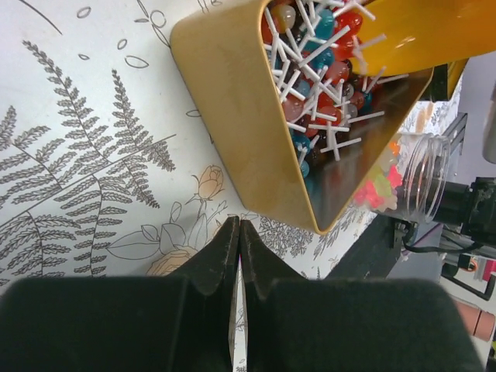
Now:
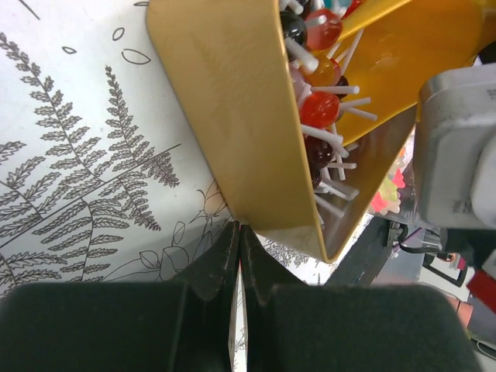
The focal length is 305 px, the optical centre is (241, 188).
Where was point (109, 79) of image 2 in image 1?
[115, 79]
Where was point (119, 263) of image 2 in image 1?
[124, 232]
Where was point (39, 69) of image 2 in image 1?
[61, 71]
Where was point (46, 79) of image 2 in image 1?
[66, 79]
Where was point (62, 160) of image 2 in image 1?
[77, 143]
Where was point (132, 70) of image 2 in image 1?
[133, 73]
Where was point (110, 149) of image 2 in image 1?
[116, 135]
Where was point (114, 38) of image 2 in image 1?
[118, 47]
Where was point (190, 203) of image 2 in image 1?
[185, 186]
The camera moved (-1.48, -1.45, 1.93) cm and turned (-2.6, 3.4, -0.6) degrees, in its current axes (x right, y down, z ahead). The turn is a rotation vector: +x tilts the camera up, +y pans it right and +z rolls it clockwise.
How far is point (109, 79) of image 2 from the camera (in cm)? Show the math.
Same point in image 1: (115, 79)
Lens distortion: small
With the camera's turn undone = (115, 79) rotated by (2.6, -3.4, 0.6) degrees = (92, 58)
Shift in y = 58 − 79 = -21 px
Pixels from centre = 58 − 188 = -130 px
Depth = (focal length × move down − pixels from centre × move ahead) ÷ shift = (305 × (-1.45) − (-130) × 1.93) ÷ (-21) = (-442.25 − (-250.9)) ÷ (-21) = -191.35 ÷ (-21) = 9.1 cm
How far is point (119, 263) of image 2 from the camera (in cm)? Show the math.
Same point in image 1: (124, 232)
Lens distortion: small
With the camera's turn undone = (124, 232) rotated by (2.6, -3.4, 0.6) degrees = (103, 218)
Shift in y = 218 − 263 = -45 px
Pixels from centre = 218 − 188 = 30 px
Depth = (focal length × move down − pixels from centre × move ahead) ÷ shift = (305 × (-1.45) − 30 × 1.93) ÷ (-45) = (-442.25 − 57.9) ÷ (-45) = -500.15 ÷ (-45) = 11.1 cm
